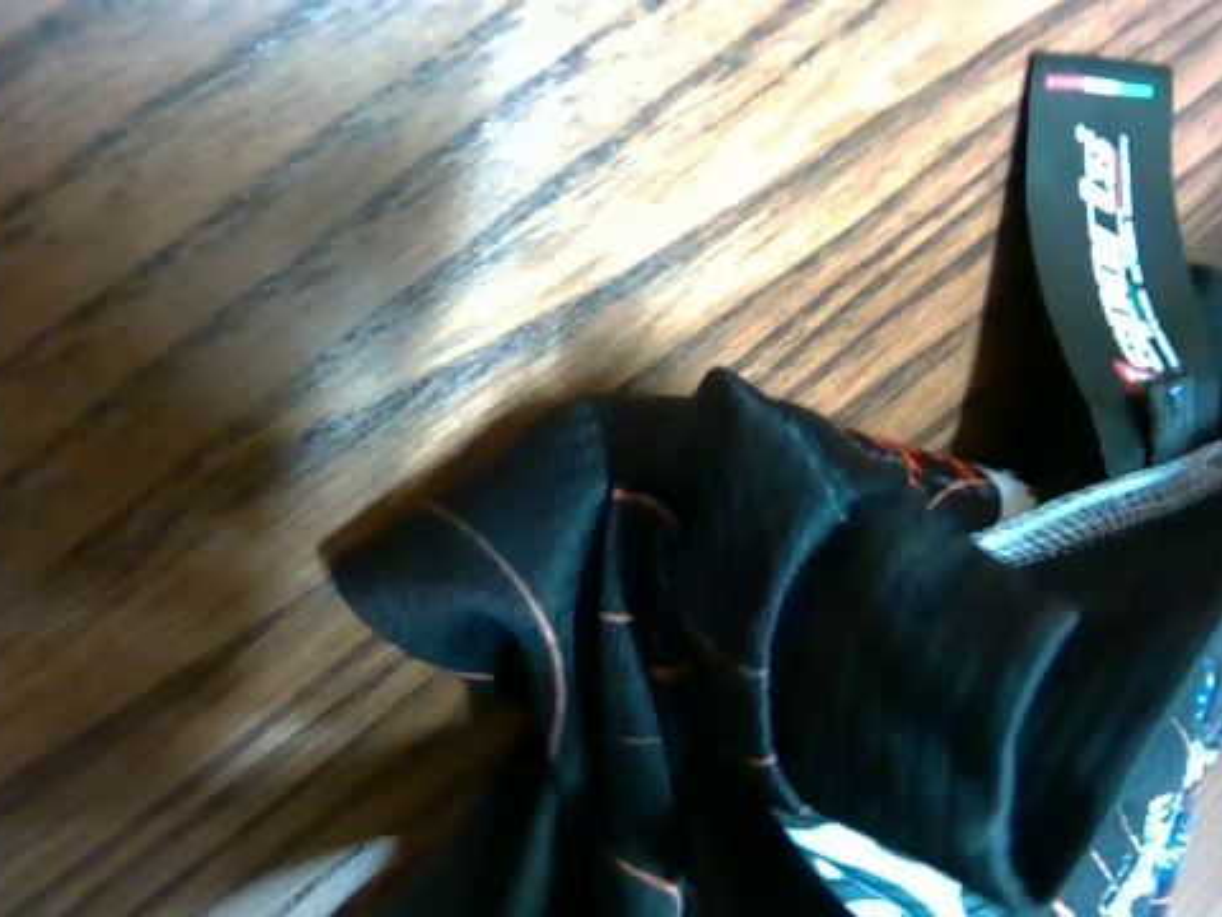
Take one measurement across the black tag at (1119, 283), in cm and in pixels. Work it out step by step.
True size ~ 5.2 cm
Opposite edges: (1085, 60), (1147, 465)
Size in the image = sqrt((1147 - 1085)**2 + (465 - 60)**2) = 410 px
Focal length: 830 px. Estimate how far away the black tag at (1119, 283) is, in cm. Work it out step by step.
Depth = focal length * true size / size in the image = 830 * 5.2 / 410 = 10.5 cm
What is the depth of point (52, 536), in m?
0.06
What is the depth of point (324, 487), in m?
0.07
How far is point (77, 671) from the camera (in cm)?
6.8
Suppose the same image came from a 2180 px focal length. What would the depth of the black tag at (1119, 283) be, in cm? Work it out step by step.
Depth = focal length * true size / size in the image = 2180 * 5.2 / 410 = 27.6 cm
